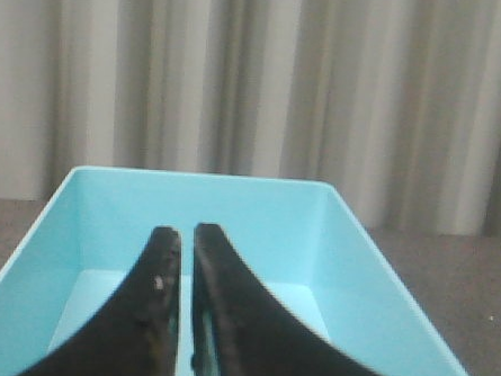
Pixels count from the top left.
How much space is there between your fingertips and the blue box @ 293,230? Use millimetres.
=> ~417 mm
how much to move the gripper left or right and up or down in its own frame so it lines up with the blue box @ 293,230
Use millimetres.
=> right 106 mm, down 193 mm
